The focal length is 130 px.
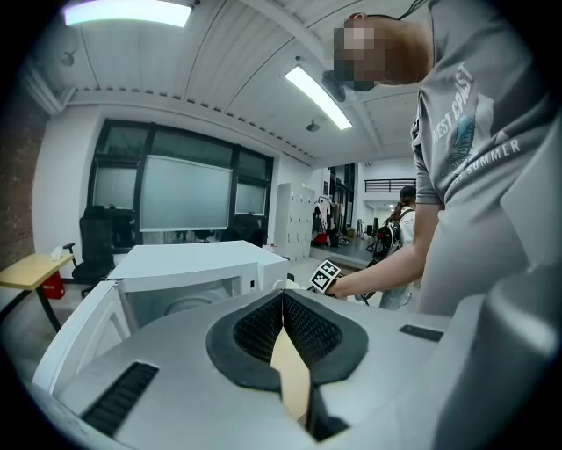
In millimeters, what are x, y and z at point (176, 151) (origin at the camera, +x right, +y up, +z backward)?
(-1955, 1340, -1902)

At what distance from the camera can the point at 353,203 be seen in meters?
5.988

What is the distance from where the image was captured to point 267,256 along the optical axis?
1.426ft

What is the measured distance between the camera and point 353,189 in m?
5.608

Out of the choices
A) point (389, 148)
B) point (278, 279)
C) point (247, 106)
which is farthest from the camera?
point (389, 148)

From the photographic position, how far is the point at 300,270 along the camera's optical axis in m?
2.798

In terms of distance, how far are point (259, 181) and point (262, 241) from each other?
1.485 m

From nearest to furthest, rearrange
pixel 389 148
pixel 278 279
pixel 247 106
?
pixel 278 279
pixel 247 106
pixel 389 148

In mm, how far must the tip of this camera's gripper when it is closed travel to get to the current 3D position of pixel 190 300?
524

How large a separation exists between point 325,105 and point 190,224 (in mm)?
2876

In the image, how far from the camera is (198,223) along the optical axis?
2329 millimetres

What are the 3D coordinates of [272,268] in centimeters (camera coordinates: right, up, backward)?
(-2.8, -12.9, -37.2)

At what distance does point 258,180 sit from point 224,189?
85.8cm

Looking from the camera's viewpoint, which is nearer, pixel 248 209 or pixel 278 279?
pixel 278 279

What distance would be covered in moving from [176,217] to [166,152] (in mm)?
1217

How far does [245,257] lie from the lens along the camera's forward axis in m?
0.394

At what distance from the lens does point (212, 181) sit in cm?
242.6

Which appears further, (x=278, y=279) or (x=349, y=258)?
(x=349, y=258)

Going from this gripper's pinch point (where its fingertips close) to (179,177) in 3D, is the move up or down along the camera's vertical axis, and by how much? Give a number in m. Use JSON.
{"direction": "up", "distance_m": 0.903}

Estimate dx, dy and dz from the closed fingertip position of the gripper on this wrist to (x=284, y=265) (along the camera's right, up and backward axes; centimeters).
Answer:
(-0.3, -7.7, -29.1)

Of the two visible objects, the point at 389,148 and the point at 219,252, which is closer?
the point at 219,252

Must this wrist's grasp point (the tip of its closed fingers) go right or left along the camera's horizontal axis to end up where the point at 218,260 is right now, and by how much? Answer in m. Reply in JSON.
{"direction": "left", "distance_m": 0.187}

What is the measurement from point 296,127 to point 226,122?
136.2 cm

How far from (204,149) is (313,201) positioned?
8.968 ft

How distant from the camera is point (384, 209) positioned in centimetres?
605.9

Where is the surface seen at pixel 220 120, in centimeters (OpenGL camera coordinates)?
(-110.5, 184.9, -190.8)

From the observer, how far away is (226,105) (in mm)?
1709
